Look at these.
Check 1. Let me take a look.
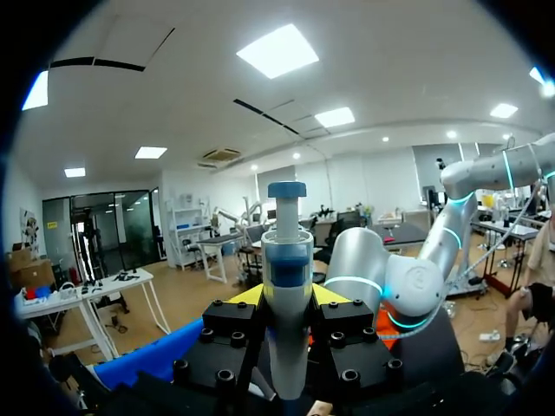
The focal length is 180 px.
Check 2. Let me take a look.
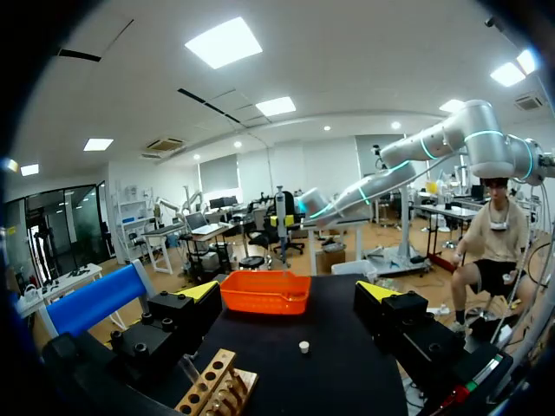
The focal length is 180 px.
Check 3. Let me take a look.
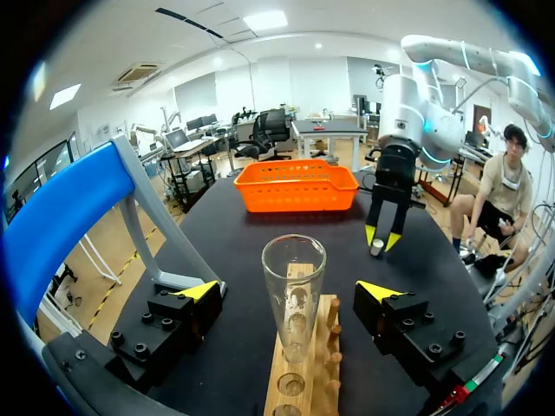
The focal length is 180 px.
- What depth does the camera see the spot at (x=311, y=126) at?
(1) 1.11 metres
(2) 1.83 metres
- 2
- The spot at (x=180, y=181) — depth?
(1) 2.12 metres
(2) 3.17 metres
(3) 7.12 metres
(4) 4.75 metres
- 1
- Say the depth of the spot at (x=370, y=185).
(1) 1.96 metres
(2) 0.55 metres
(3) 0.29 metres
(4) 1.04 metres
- 2
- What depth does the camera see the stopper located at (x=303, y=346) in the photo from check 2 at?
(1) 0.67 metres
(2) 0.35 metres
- 2
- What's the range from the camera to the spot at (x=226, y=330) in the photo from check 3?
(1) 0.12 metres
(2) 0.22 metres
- 2
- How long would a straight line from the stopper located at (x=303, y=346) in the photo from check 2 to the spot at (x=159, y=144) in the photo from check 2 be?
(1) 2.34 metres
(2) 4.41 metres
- 2
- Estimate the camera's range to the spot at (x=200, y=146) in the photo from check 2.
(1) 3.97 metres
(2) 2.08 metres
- 1
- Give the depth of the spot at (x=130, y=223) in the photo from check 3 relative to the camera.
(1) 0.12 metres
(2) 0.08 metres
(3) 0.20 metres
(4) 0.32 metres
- 3
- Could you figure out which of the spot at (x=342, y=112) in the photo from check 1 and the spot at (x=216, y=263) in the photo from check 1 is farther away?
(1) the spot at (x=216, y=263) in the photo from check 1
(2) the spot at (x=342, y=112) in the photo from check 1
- 1
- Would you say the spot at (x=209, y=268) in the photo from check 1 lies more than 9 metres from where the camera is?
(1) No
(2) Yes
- 1
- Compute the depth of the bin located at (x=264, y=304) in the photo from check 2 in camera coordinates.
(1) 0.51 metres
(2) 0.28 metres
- 1
